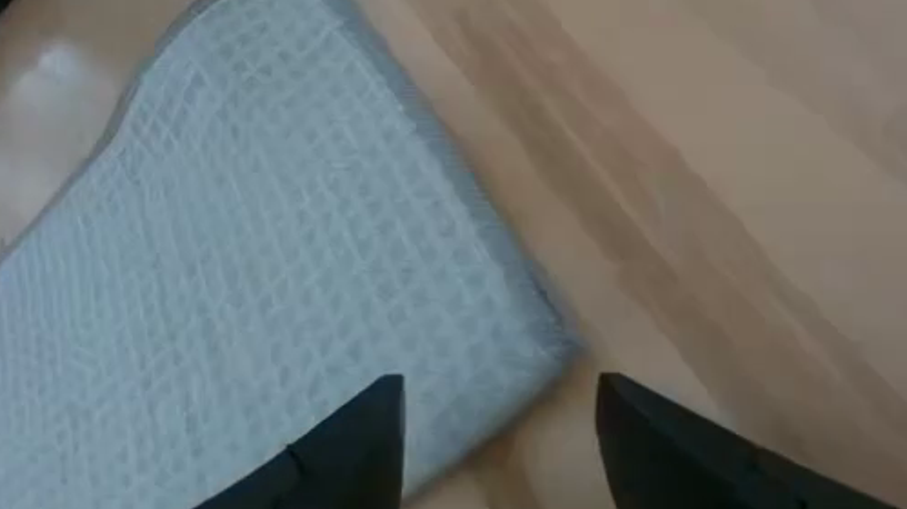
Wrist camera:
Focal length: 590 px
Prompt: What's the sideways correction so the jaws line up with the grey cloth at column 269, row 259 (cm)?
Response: Looks like 6.3 cm left.

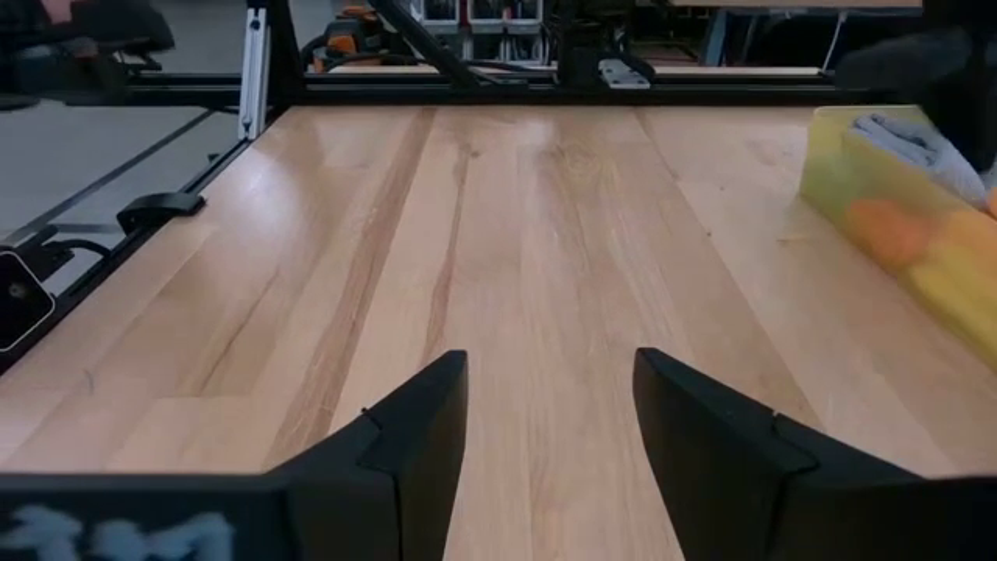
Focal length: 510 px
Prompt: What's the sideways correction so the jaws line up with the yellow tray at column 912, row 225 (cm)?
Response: Looks like 24.2 cm right.

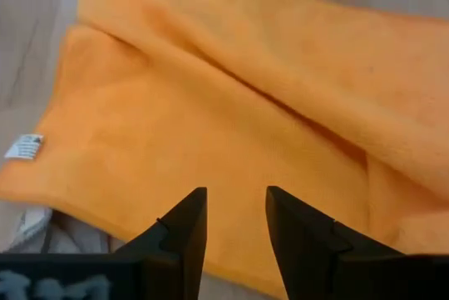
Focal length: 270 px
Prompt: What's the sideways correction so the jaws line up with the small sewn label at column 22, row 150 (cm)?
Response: Looks like 15.0 cm left.

